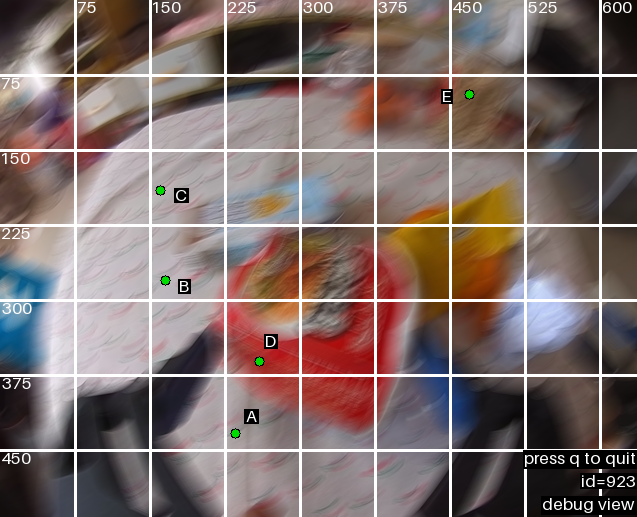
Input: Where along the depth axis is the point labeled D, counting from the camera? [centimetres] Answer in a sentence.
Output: The depth is 10.1 cm.
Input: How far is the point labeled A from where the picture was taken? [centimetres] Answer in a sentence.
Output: The point labeled A sits about 14.1 cm away.
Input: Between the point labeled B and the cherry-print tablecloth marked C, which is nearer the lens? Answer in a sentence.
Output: The point labeled B is closer to the camera.
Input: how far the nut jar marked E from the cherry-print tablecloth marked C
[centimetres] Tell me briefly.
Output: approx 38.8 cm
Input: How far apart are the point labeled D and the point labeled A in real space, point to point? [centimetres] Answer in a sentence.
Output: The distance is about 9.7 cm.
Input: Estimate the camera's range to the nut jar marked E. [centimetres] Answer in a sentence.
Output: It's roughly 19.2 cm from the lens.
